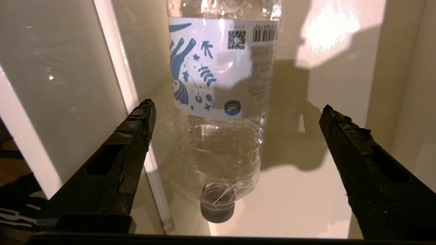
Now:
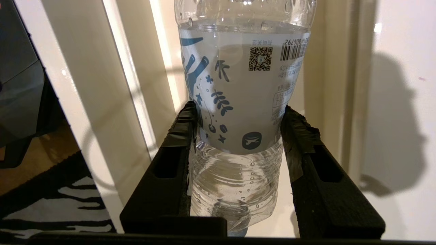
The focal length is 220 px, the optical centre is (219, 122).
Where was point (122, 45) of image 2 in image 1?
[115, 51]
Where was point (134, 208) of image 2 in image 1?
on the gripper
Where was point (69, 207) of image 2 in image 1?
hidden
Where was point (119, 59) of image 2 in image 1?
[111, 70]
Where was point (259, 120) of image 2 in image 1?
moved
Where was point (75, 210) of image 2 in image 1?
hidden
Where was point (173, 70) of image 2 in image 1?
hidden
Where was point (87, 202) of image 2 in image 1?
hidden
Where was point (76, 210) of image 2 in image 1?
hidden
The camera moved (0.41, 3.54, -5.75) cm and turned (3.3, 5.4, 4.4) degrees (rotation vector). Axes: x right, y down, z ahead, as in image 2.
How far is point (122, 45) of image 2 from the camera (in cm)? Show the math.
Match in image 1: (115, 51)
Lens distortion: small
With the camera's turn undone = (115, 51) rotated by (-3.3, -5.4, -4.4) degrees = (85, 71)
Disparity in x = 85 − 122 = -37 px
Pixels from centre = 85 − 219 = -134 px
Depth = (focal length × move right − pixels from centre × move ahead) / disparity = (220 × 0.41 − (-134) × (-5.75)) / (-37) = (90.2 − 770.5) / (-37) = -680.3 / (-37) = 18.4 cm
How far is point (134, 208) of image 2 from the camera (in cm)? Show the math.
Match in image 1: it moves with the camera, so can't triangulate
Estimated depth ≈ 6.7 cm
